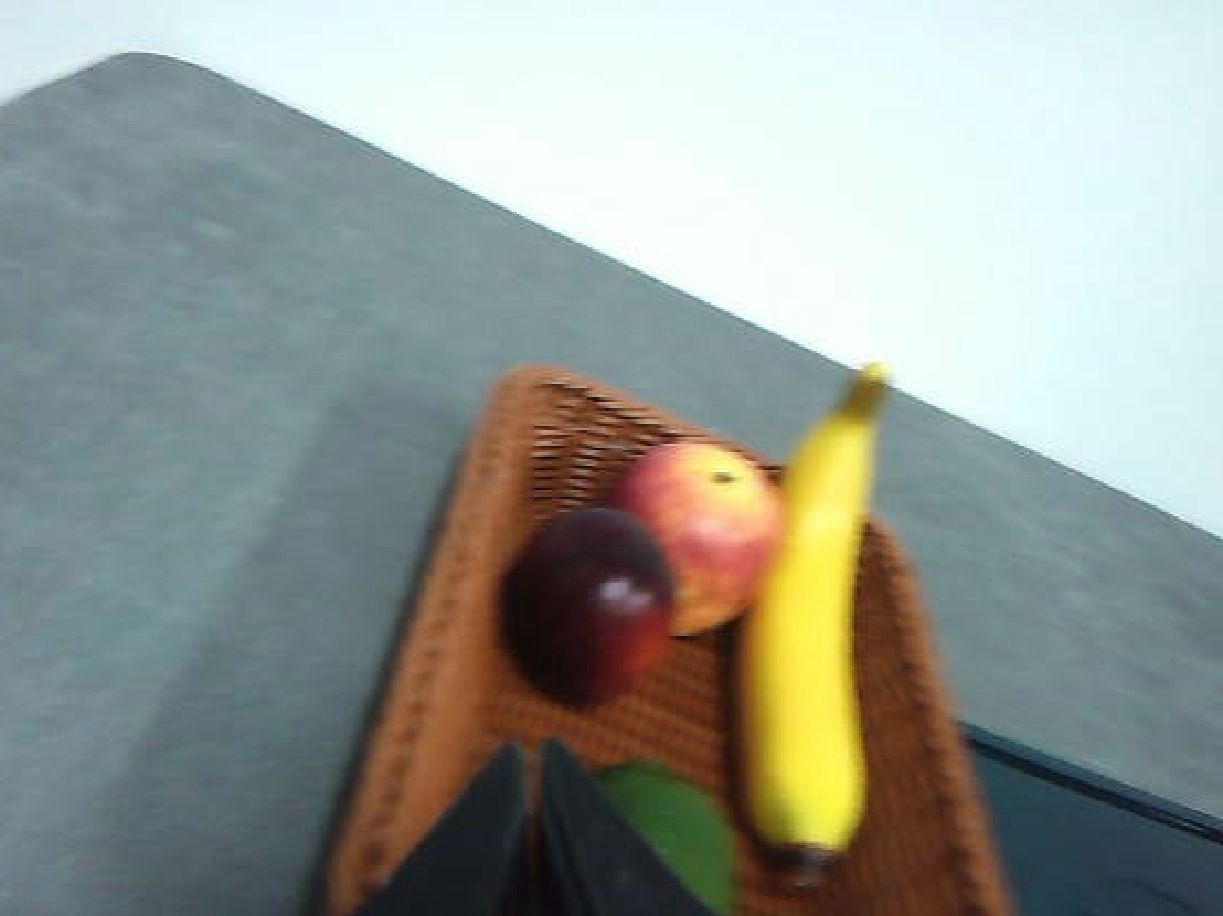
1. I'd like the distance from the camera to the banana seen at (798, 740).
34.8 cm.
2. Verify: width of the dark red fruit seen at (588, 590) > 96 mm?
No.
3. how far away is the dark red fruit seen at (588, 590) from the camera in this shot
33.6 cm.
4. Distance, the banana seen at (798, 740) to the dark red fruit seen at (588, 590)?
9.1 cm.
